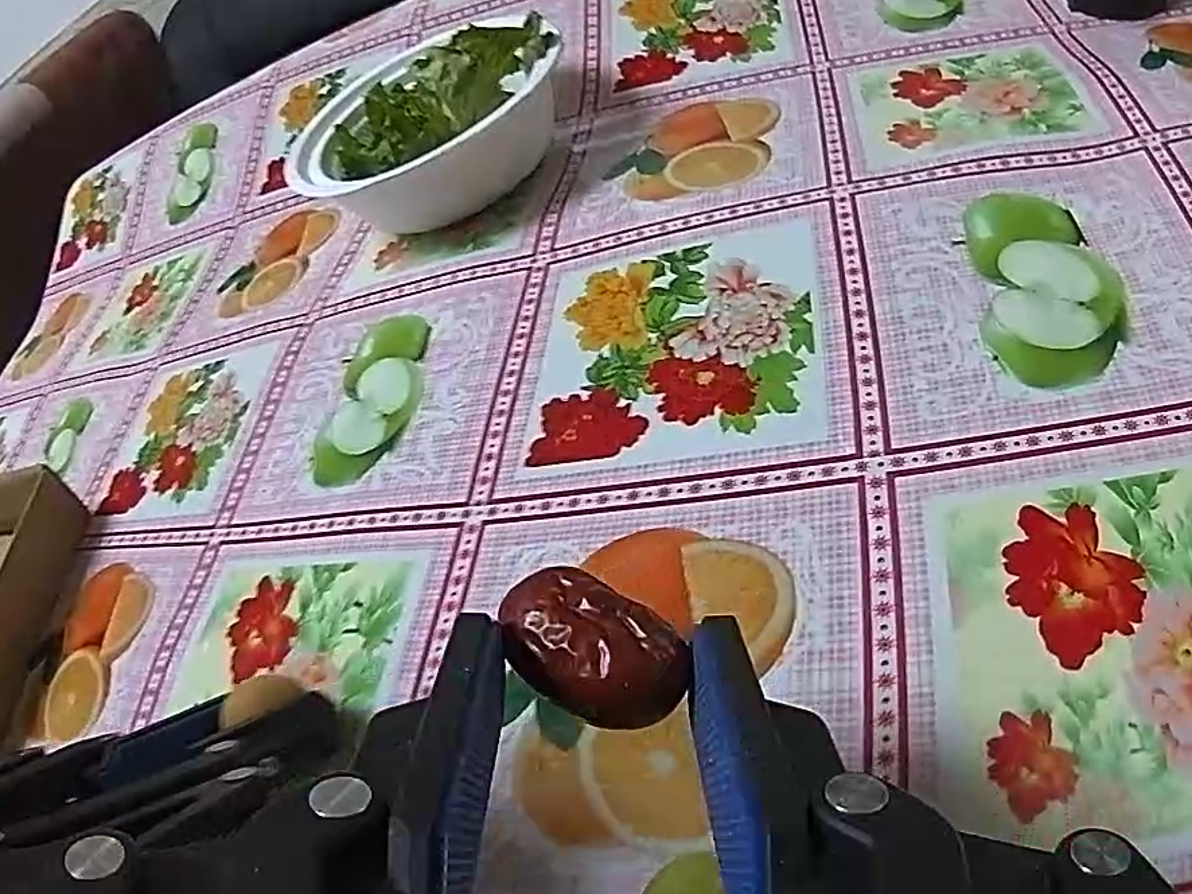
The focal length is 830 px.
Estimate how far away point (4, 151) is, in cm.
125.0
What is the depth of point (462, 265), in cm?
35.6
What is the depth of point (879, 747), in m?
0.17
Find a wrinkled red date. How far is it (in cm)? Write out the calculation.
Position in the image: (596, 665)
Edges: (561, 705), (624, 594)
Size in pixels = sqrt((624 - 561)**2 + (705 - 594)**2) = 128 px
True size ~ 1.8 cm
Distance = focal length * true size / size in pixels = 830 * 1.8 / 128 = 11.7 cm
